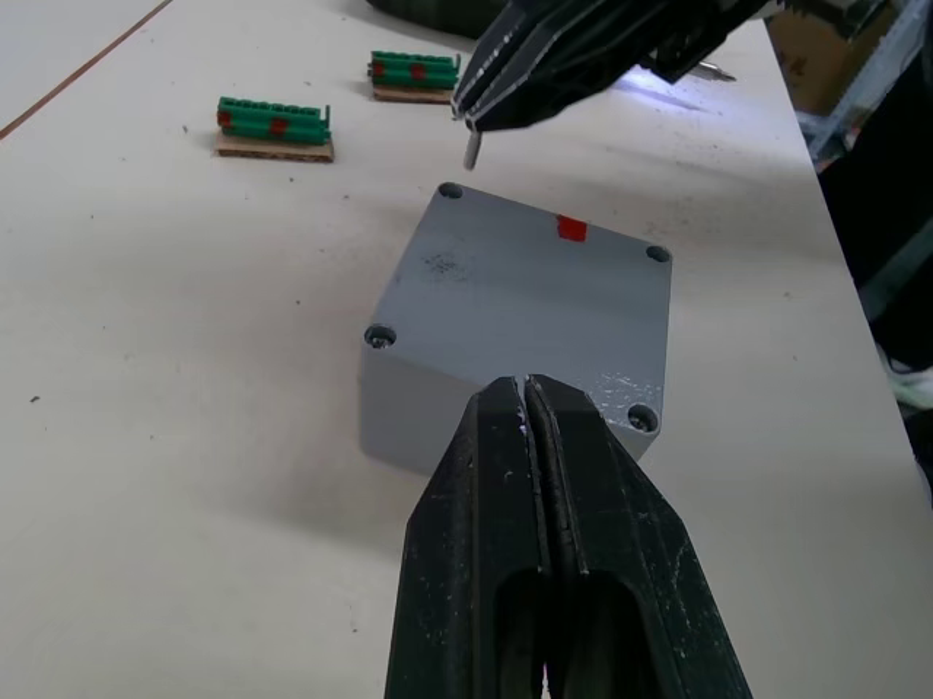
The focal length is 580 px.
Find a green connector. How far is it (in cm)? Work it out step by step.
Position in the image: (241, 117)
Opposite edges: (218, 116), (328, 125)
Span in the image = √((328 - 218)² + (125 - 116)²) = 110 px
Physical span ≈ 4.7 cm
Depth = focal length × physical span / span in the image = 580 × 4.7 / 110 = 24.8 cm
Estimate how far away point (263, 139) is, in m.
0.258
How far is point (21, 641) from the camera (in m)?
0.132
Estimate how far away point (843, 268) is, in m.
0.284
